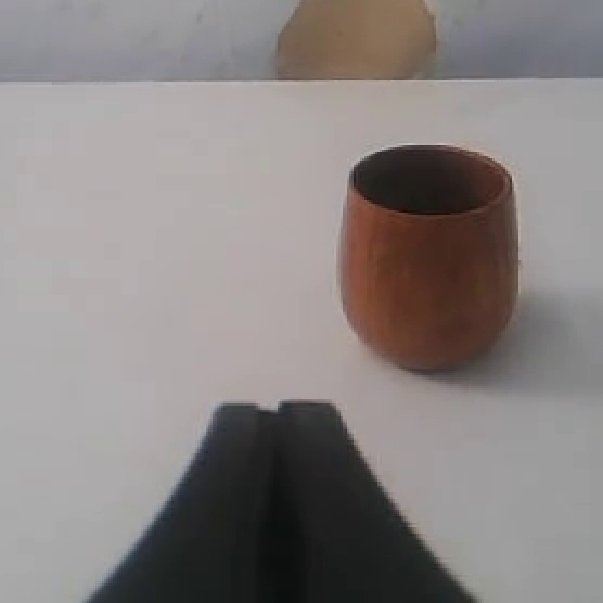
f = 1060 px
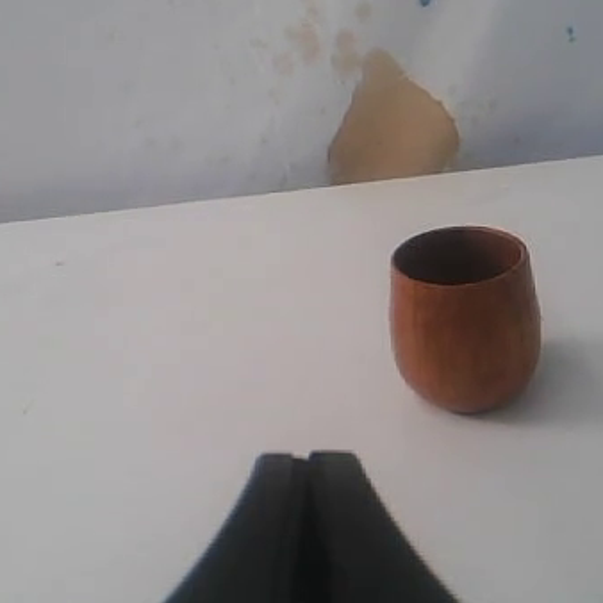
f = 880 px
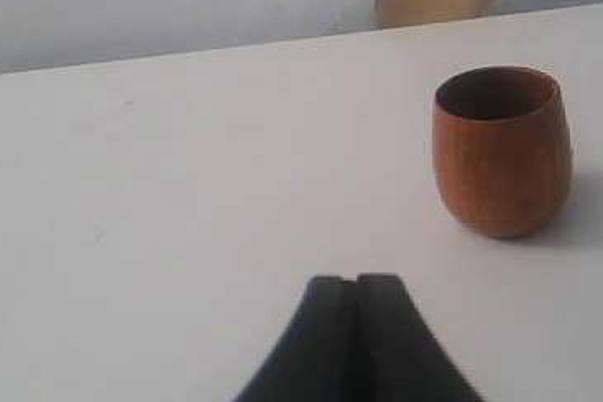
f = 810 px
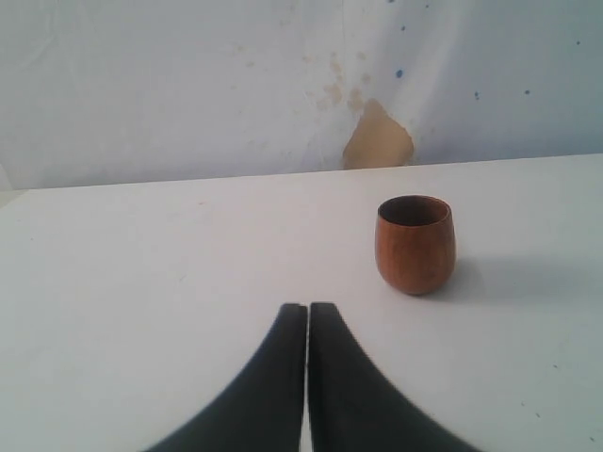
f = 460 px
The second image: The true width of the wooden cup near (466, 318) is seven centimetres.
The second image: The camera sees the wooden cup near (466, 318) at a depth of forty-one centimetres.
